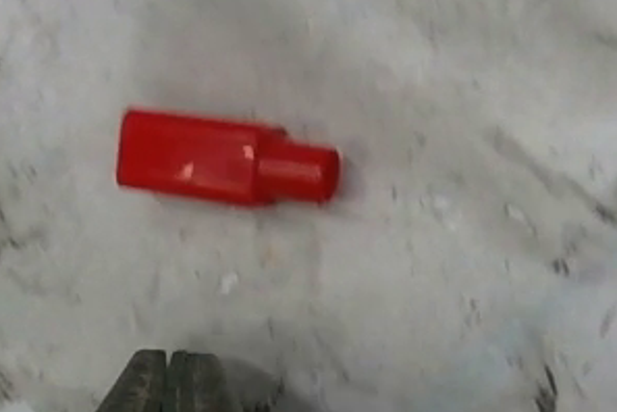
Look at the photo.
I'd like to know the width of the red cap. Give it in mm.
12
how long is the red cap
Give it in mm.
35
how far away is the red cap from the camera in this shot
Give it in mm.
135
